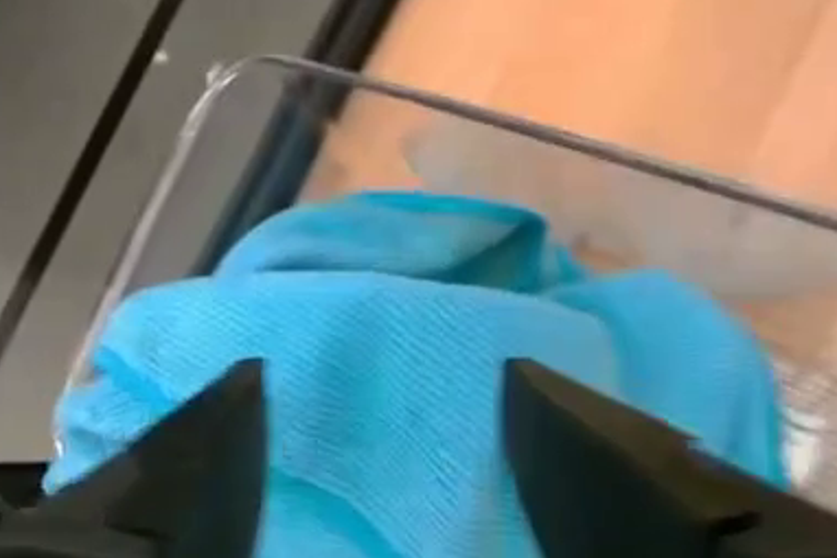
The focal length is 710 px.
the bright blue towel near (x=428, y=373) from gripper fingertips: 2.3 centimeters
